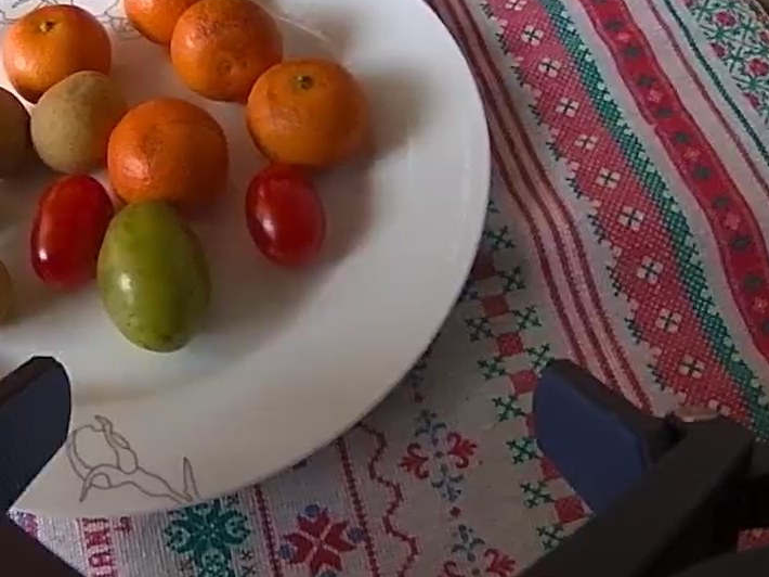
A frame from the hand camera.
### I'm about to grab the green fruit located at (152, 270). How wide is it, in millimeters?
26 mm

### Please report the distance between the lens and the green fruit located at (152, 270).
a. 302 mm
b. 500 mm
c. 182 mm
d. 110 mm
c

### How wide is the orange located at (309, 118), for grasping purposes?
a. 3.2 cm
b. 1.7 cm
a

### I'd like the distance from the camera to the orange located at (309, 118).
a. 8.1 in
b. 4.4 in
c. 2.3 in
a

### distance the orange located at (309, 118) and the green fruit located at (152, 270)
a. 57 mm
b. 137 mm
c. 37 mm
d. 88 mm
a

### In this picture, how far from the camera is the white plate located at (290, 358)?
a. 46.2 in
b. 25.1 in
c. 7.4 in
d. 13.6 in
c

